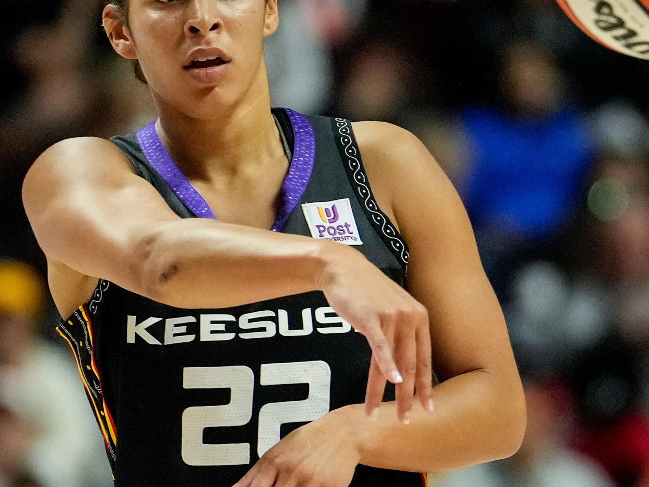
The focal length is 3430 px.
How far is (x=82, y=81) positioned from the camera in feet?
62.8

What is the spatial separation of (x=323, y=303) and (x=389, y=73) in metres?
12.8

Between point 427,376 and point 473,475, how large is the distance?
11.3 meters

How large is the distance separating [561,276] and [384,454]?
12740 mm

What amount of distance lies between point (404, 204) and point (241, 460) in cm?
84

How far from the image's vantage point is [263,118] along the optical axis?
7679 millimetres

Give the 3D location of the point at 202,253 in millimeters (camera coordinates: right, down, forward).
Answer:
(-223, 18, 6285)

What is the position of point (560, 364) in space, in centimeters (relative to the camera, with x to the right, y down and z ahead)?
(131, 67, 1897)

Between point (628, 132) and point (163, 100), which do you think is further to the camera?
point (628, 132)

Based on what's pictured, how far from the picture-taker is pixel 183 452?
7.00 m

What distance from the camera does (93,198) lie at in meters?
6.98

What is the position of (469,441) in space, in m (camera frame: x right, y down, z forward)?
(0.30, 0.41, 7.06)

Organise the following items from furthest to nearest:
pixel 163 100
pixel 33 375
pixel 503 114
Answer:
pixel 503 114 > pixel 33 375 > pixel 163 100

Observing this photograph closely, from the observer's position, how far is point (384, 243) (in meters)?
7.36

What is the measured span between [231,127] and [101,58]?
1212 centimetres

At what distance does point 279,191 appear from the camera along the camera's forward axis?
750 cm

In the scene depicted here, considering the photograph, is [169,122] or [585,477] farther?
[585,477]

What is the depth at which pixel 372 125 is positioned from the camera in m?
7.71

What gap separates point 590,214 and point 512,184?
83 cm

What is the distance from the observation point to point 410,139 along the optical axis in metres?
7.70

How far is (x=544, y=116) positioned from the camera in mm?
20570

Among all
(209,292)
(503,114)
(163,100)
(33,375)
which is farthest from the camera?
(503,114)

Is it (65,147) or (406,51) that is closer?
(65,147)
